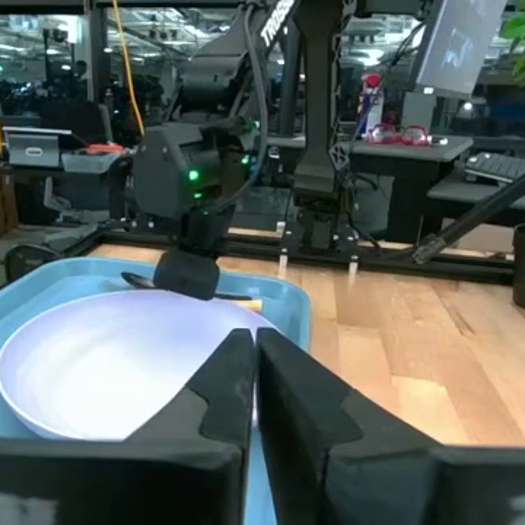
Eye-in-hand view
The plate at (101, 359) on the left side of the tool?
Yes
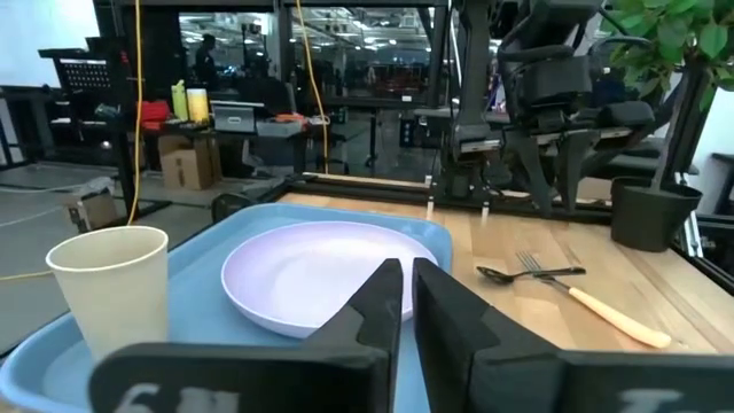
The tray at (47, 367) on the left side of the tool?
Yes
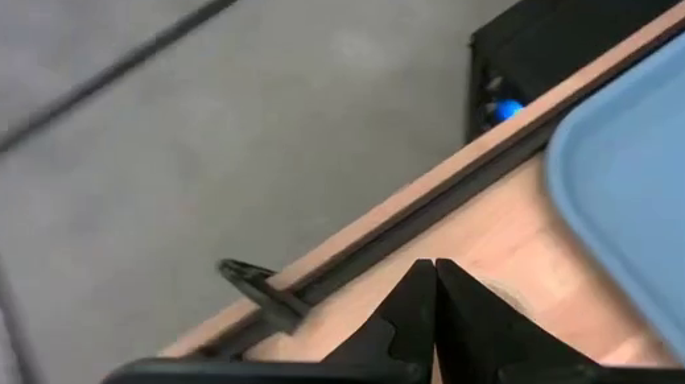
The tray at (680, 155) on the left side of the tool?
No
